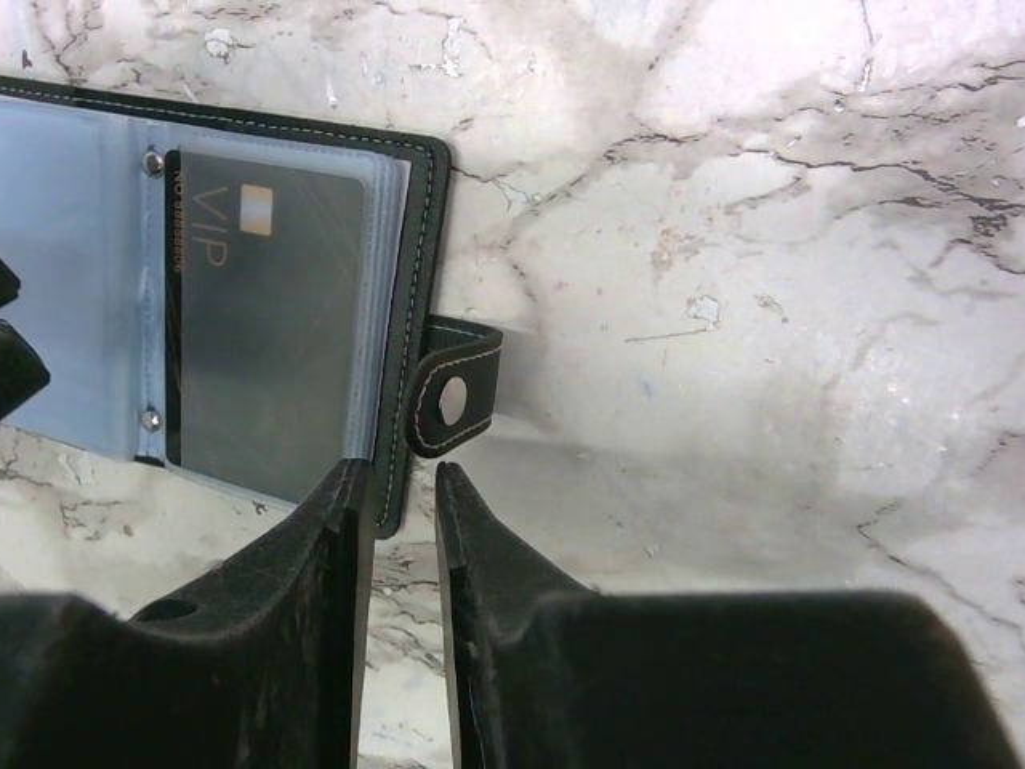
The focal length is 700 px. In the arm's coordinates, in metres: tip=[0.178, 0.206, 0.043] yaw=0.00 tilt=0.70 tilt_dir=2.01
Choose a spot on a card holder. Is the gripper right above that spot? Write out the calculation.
Card holder: pixel (52, 159)
Spot straight below the gripper: (447, 433)
Gap right in the image ≈ -0.104 m
Gap up in the image ≈ 0.069 m
Image right, in the arm's axes = (cos(yaw), sin(yaw)) = (cos(0.00), sin(0.00)) = (1.000, 0.000)
Image up, in the arm's axes = (-sin(yaw), cos(yaw)) = (0.000, 1.000)
Move = gap right × image right + gap up × image up = -0.104 × (1.000, 0.000) + 0.069 × (0.000, 1.000) = (-0.104, 0.069) m
Goal = tip + move = (0.178, 0.206) + (-0.104, 0.069) = (0.074, 0.275) m
Length of the move = √((-0.104)² + 0.069²) = 0.125 m
Lined up (within 0.02 m)? 0.125 ≥ 0.02, so no
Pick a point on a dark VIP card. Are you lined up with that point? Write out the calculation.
Dark VIP card: pixel (265, 220)
Spot straight below the gripper: (447, 433)
Gap right in the image ≈ -0.040 m
Gap up in the image ≈ 0.053 m
Image right, in the arm's axes = (cos(yaw), sin(yaw)) = (cos(0.00), sin(0.00)) = (1.000, 0.000)
Image up, in the arm's axes = (-sin(yaw), cos(yaw)) = (0.000, 1.000)
Move = gap right × image right + gap up × image up = -0.040 × (1.000, 0.000) + 0.053 × (0.000, 1.000) = (-0.040, 0.053) m
Goal = tip + move = (0.178, 0.206) + (-0.040, 0.053) = (0.138, 0.259) m
Length of the move = √((-0.040)² + 0.053²) = 0.066 m
Lined up (within 0.02 m)? 0.066 ≥ 0.02, so no
